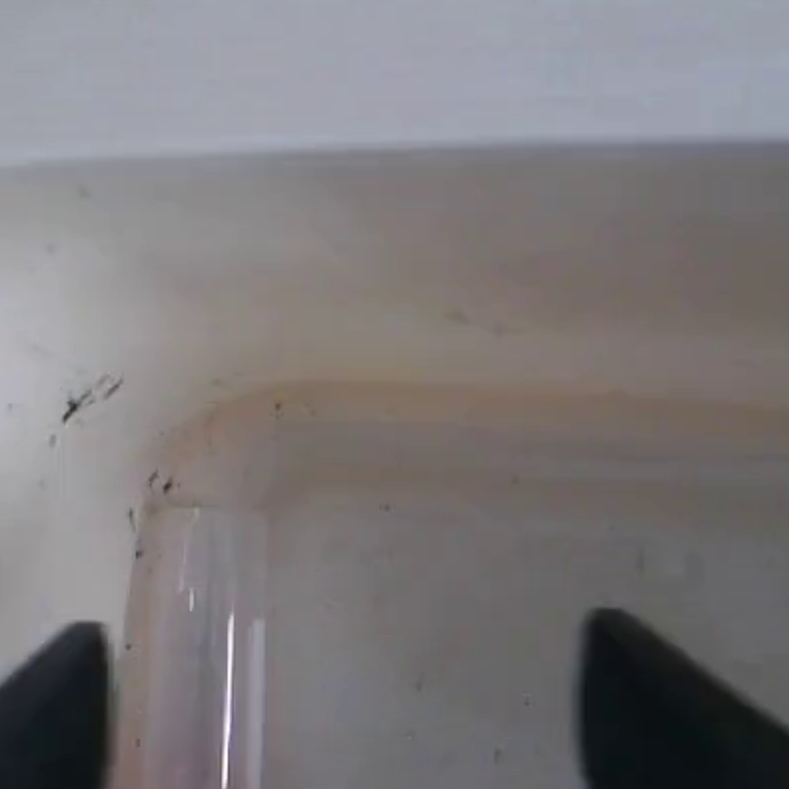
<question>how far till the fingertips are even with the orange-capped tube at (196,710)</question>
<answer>That'd be 0.105 m.</answer>
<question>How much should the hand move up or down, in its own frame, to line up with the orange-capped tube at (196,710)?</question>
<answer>The gripper should go 0.081 m down.</answer>
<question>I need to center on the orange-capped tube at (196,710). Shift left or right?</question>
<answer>Left for the orange-capped tube at (196,710).</answer>
